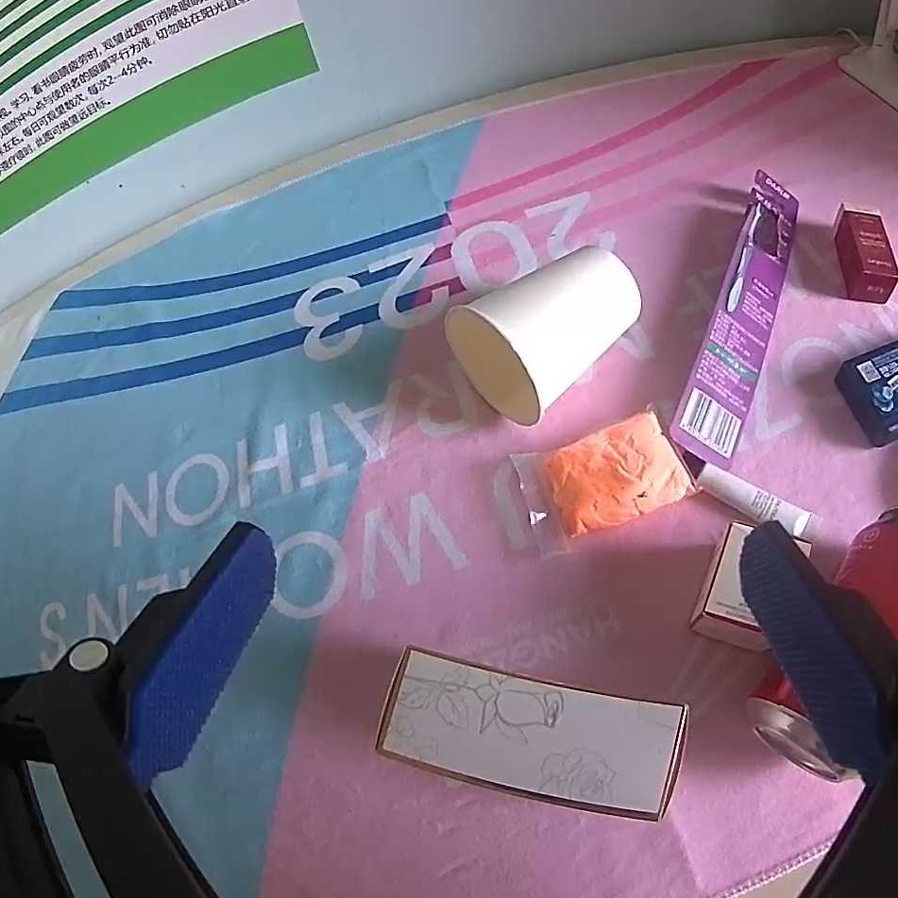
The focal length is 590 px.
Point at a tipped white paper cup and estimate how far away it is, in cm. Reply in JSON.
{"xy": [543, 330], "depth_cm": 27.4}
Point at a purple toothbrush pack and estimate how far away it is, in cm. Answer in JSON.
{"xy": [743, 316], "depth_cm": 31.8}
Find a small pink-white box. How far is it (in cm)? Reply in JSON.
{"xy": [725, 588], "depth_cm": 21.3}
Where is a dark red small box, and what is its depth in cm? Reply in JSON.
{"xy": [868, 254], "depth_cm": 31.3}
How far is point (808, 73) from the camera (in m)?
0.49
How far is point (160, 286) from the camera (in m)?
0.43
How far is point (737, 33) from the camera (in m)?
0.54
